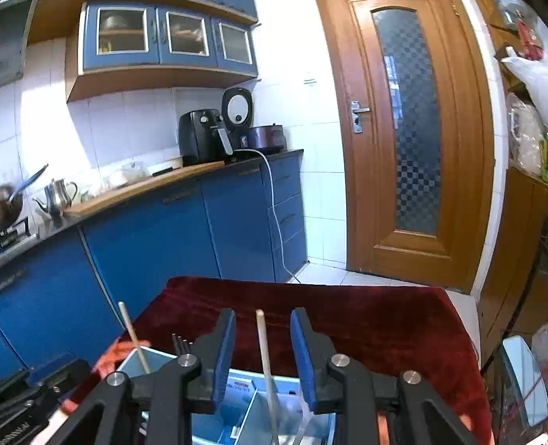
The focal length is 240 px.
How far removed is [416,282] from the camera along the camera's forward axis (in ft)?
4.126

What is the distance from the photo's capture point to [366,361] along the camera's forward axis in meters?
0.260

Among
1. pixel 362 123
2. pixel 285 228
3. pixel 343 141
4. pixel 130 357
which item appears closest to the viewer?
pixel 130 357

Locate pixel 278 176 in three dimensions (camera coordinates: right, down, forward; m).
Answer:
(0.024, -0.246, 1.287)

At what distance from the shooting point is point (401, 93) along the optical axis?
3.244ft

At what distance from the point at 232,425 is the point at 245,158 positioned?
107.1 cm

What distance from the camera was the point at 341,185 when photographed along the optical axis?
1.382 m

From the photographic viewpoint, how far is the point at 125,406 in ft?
0.149

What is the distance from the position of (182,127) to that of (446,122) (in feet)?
4.343

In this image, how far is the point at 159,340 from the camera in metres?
0.331

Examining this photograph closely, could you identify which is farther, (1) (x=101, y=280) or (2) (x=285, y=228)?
(2) (x=285, y=228)

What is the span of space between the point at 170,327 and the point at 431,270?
1381mm

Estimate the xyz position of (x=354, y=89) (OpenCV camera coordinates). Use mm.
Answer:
(429, -722, 1108)

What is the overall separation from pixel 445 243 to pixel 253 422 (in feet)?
4.480

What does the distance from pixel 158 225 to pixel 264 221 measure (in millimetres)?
592

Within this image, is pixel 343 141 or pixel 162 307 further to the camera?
pixel 343 141

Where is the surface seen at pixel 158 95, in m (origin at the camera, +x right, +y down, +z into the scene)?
(-0.635, -0.748, 1.136)

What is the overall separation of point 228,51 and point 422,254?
1592mm

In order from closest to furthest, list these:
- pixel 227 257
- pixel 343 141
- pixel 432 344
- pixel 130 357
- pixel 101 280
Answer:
pixel 130 357 → pixel 432 344 → pixel 101 280 → pixel 227 257 → pixel 343 141

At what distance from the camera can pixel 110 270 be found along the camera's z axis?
591 mm

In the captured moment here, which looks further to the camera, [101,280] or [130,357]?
[101,280]

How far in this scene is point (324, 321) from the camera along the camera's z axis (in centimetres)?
34.4

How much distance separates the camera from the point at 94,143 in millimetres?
887
